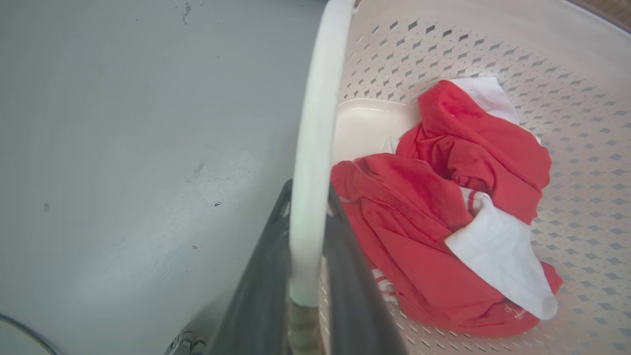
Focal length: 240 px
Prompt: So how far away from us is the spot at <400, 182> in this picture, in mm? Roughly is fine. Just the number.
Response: 217

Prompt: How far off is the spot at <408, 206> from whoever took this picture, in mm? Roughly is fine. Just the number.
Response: 204

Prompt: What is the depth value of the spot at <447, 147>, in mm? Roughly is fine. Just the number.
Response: 222

